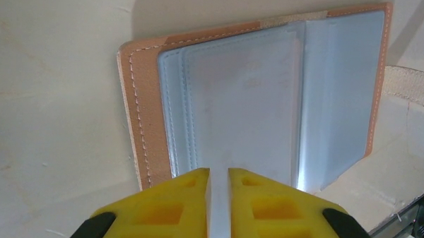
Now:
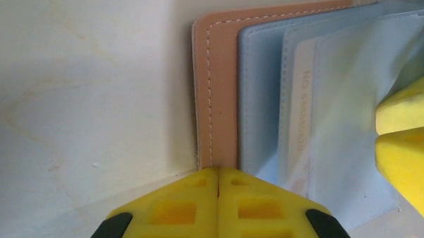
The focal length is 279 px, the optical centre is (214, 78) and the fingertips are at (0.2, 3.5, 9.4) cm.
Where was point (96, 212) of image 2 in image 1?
[45, 206]
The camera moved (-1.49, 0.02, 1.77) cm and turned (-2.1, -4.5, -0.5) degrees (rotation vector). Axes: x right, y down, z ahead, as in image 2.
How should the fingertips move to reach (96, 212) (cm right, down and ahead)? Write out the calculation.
In image 1: (45, 206)
Lens distortion: small
Without the rotation = (45, 206) rotated by (2.1, 4.5, 0.5) degrees = (75, 187)
Parallax in y = 187 - 212 = -25 px
Pixels from centre = 187 - 78 = 109 px
Depth = (focal length * move down - pixels from centre * move ahead) / parallax = (279 * 0.02 - 109 * 1.77) / (-25) = (5.58 - 192.93) / (-25) = -187.35 / (-25) = 7.5 cm
Right of the camera = (x - centre x) * depth / focal length = (96 - 214) * 7.5 / 279 = -3.2 cm
Down from the camera = (y - centre y) * depth / focal length = (212 - 78) * 7.5 / 279 = 3.6 cm
From the fingertips = (right, down, depth) - fingertips = (-3.2, 3.6, 7.5) - (0.2, 3.5, 9.4) = (-3.4, 0.1, -1.9) cm
Between the fingers? maybe
